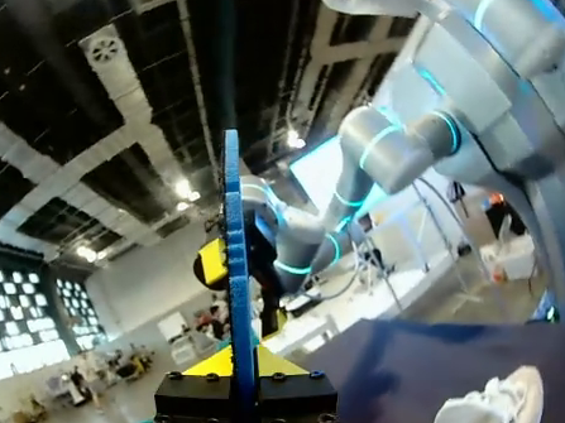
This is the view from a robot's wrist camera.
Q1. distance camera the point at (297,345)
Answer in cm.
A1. 146.9 centimeters.

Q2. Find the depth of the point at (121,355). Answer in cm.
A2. 608.9 centimeters.

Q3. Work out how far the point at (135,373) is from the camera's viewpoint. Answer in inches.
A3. 227.0 inches.

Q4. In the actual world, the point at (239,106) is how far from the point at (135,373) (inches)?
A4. 309.8 inches.

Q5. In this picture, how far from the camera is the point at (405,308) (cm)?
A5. 258.7 centimeters.

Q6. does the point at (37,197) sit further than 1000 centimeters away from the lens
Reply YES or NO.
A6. NO.

